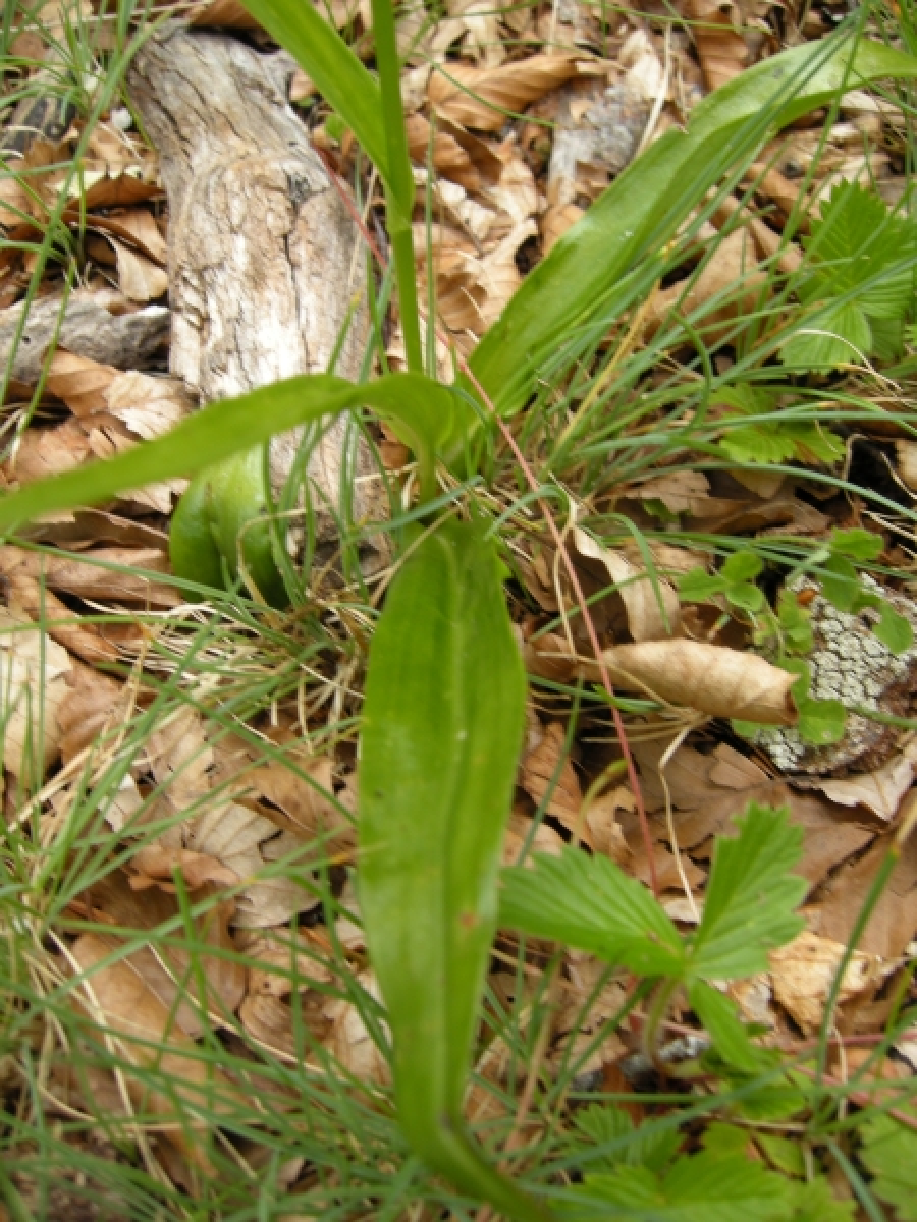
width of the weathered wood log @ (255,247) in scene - 7.6cm
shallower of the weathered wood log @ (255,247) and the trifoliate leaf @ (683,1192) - the trifoliate leaf
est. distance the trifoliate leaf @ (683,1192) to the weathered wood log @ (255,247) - 36.9cm
